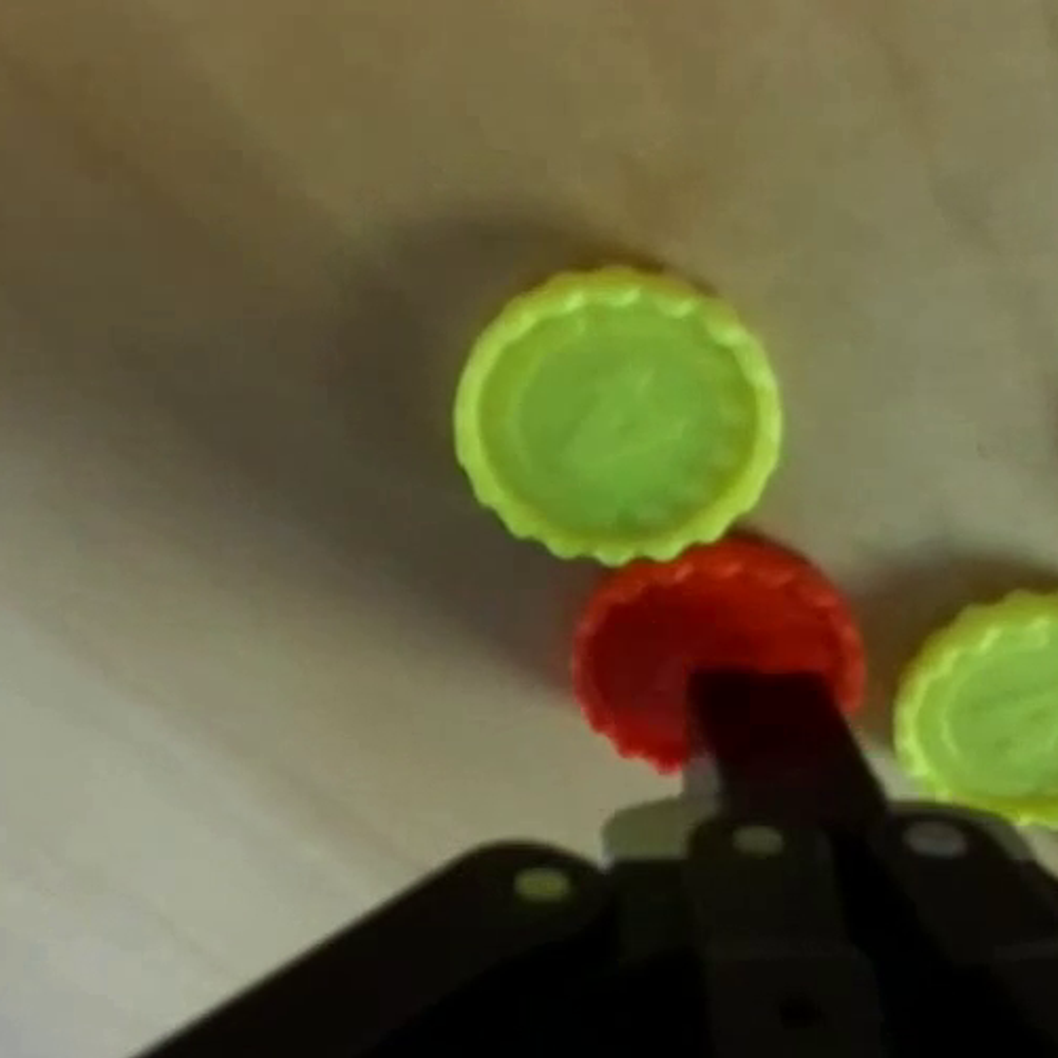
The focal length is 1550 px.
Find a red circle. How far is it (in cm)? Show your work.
Pixel: (645, 647)
Opposite edges: (573, 693), (850, 604)
Size in pixels = √((850 - 573)² + (693 - 604)²) = 291 px
Actual size ≈ 3.2 cm
Depth = focal length × actual size / size in pixels = 1550 × 3.2 / 291 = 17.0 cm
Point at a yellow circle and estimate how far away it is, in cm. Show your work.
Pixel: (619, 417)
Opposite edges: (457, 389), (782, 443)
Size in pixels = √((782 - 457)² + (443 - 389)²) = 329 px
Actual size ≈ 3.2 cm
Depth = focal length × actual size / size in pixels = 1550 × 3.2 / 329 = 15.1 cm
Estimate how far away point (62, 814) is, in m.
0.20
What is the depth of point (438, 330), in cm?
15.3
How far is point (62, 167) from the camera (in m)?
0.15
